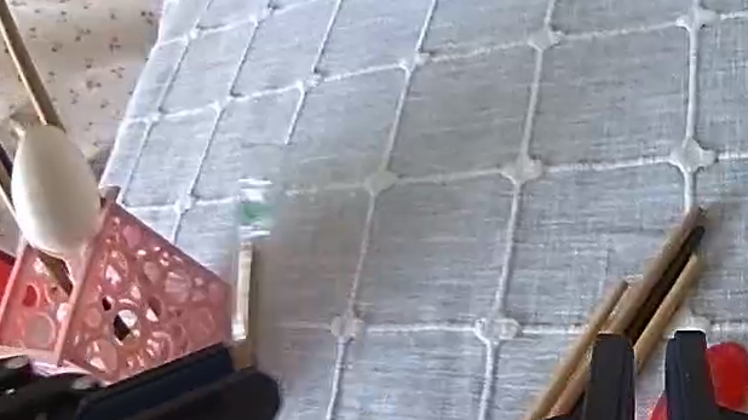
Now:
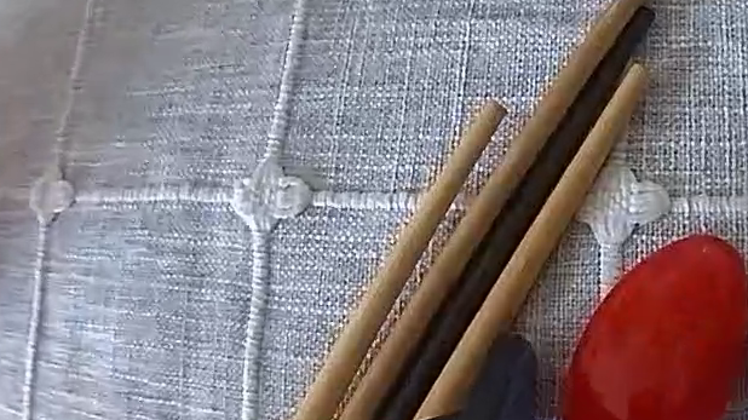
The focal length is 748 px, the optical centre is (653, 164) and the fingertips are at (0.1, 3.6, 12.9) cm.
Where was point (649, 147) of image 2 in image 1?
[701, 298]
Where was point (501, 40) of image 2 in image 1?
[625, 245]
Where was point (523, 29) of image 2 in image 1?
[637, 239]
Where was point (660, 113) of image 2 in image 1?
[707, 281]
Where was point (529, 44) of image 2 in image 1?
[640, 247]
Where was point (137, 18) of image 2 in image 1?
[403, 227]
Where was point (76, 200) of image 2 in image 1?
[367, 330]
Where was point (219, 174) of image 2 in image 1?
[466, 316]
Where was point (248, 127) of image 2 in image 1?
[483, 291]
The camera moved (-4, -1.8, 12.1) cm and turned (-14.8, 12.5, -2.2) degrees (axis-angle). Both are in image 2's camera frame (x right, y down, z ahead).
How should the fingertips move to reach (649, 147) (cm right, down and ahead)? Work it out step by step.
In image 1: (701, 298)
Lens distortion: small
With the camera's turn undone = (701, 298) rotated by (14.8, -12.5, 2.2) degrees = (535, 101)
Disparity in x = 535 - 649 = -114 px
Pixels from centre = 535 - 653 = -118 px
Depth = (focal length * move right - pixels from centre * move ahead) / disparity = (748 * (-4) - (-118) * 12.1) / (-114) = (-2992 - (-1427.8)) / (-114) = -1564.2 / (-114) = 13.7 cm
Right of the camera = (x - centre x) * depth / focal length = (649 - 653) * 13.7 / 748 = -0.1 cm
Down from the camera = (y - centre y) * depth / focal length = (147 - 164) * 13.7 / 748 = -0.3 cm
From the fingertips = (right, down, depth) - fingertips = (-0.1, -0.3, 13.7) - (0.1, 3.6, 12.9) = (-0.2, -3.9, 0.8) cm
Would the fingertips close on that exact spot? no
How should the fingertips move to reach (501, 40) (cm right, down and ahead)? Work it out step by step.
In image 1: (625, 245)
Lens distortion: small
With the camera's turn undone = (625, 245) rotated by (14.8, -12.5, 2.2) degrees = (457, 45)
Disparity in x = 457 - 501 = -44 px
Pixels from centre = 457 - 653 = -196 px
Depth = (focal length * move right - pixels from centre * move ahead) / disparity = (748 * (-4) - (-196) * 12.1) / (-44) = (-2992 - (-2371.6)) / (-44) = -620.4 / (-44) = 14.1 cm
Right of the camera = (x - centre x) * depth / focal length = (501 - 653) * 14.1 / 748 = -2.9 cm
Down from the camera = (y - centre y) * depth / focal length = (40 - 164) * 14.1 / 748 = -2.3 cm
From the fingertips = (right, down, depth) - fingertips = (-2.9, -2.3, 14.1) - (0.1, 3.6, 12.9) = (-3.0, -5.9, 1.2) cm
Would the fingertips close on that exact spot? no
